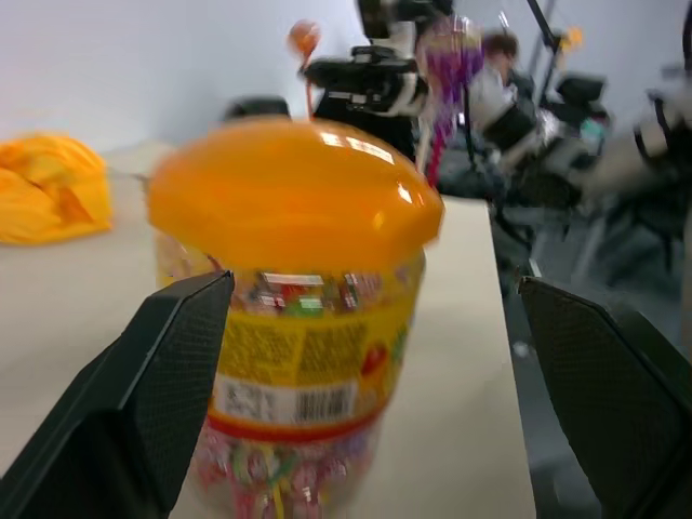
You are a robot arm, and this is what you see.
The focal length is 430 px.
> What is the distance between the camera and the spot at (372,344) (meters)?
About 0.173 m
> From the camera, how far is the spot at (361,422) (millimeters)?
About 196 mm
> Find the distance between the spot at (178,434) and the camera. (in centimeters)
About 7.0 cm
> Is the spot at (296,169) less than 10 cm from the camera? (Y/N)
N
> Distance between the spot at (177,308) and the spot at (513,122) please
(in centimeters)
About 42.9 cm
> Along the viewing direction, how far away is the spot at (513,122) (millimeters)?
About 424 mm
